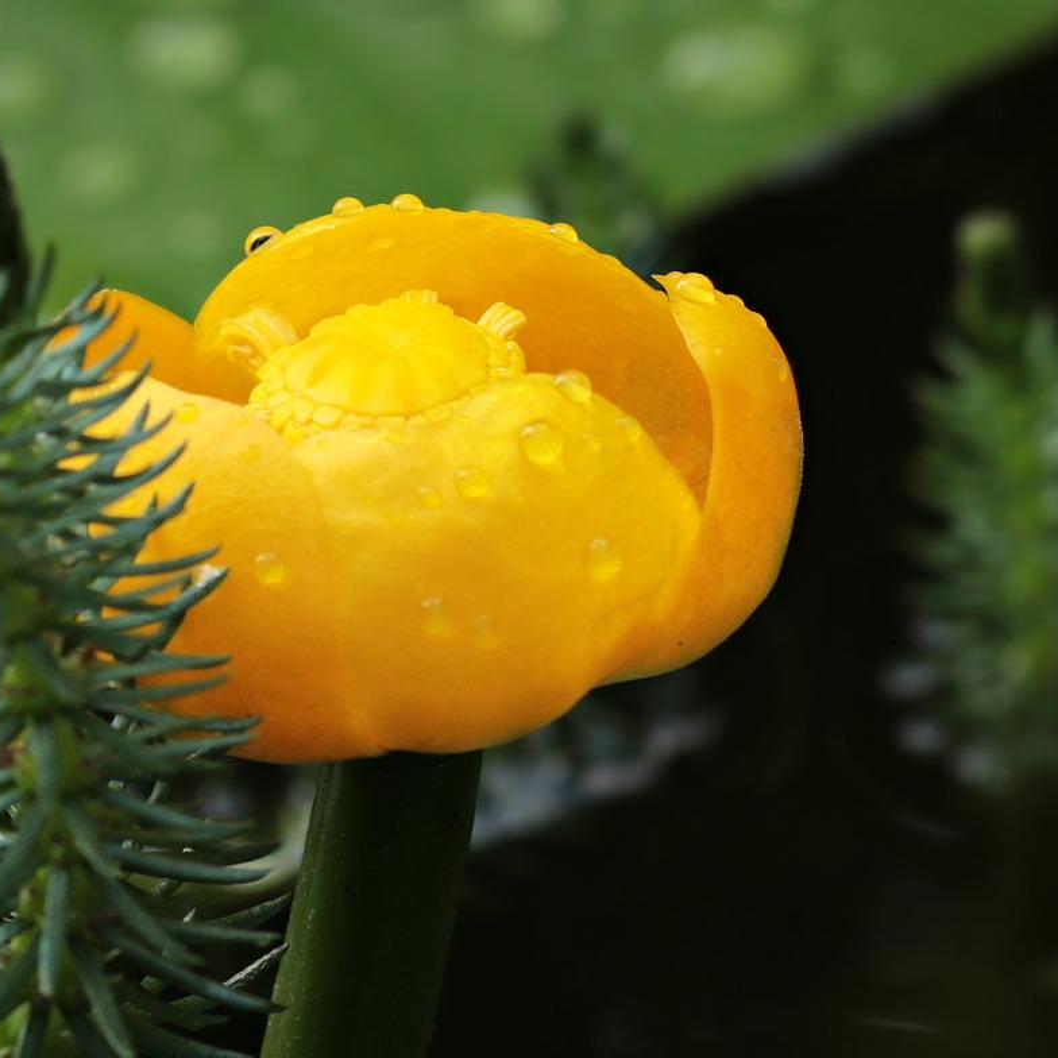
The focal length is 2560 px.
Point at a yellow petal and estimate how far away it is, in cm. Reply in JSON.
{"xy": [472, 282], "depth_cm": 14.8}
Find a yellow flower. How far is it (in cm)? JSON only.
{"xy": [459, 475], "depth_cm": 13.0}
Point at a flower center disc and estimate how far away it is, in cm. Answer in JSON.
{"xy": [385, 363], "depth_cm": 13.7}
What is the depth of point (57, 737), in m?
0.12
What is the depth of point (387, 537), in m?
0.13
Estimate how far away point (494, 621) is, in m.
0.13
